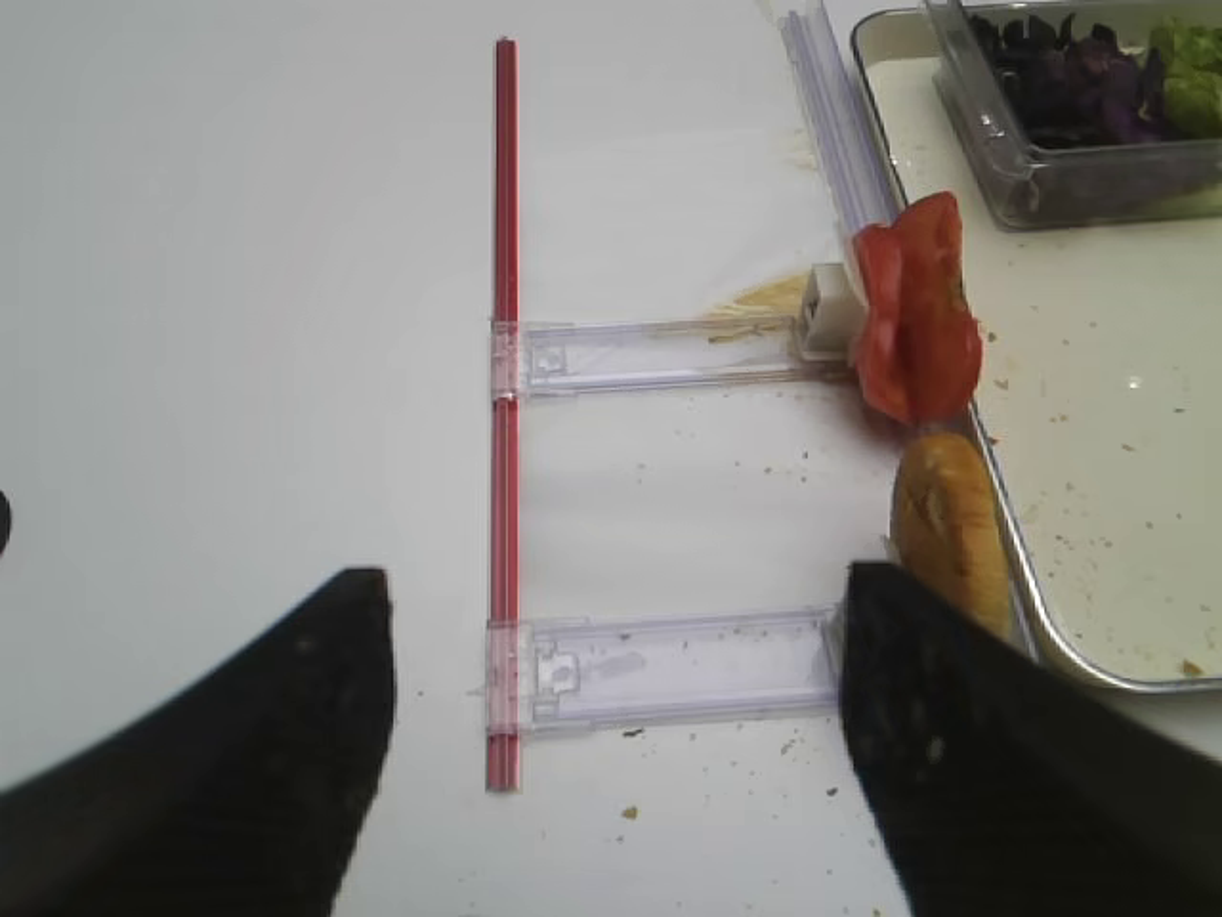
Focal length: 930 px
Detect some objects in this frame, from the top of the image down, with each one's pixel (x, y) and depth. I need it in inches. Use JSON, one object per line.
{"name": "clear plastic rail", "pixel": [839, 128], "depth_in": 19.2}
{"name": "clear plastic container", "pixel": [1026, 184], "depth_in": 16.6}
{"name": "red tomato slice", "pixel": [930, 230], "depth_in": 14.3}
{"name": "red tomato slice", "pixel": [877, 249], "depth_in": 14.7}
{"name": "red tomato slice", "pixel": [942, 360], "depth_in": 13.6}
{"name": "clear plastic rail", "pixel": [529, 360], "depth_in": 16.1}
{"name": "metal tray", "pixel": [1091, 419], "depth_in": 15.1}
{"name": "brown bread piece", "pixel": [946, 532], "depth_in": 10.6}
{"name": "clear plastic rail", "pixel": [545, 677], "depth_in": 13.0}
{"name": "red rod", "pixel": [503, 751], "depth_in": 12.5}

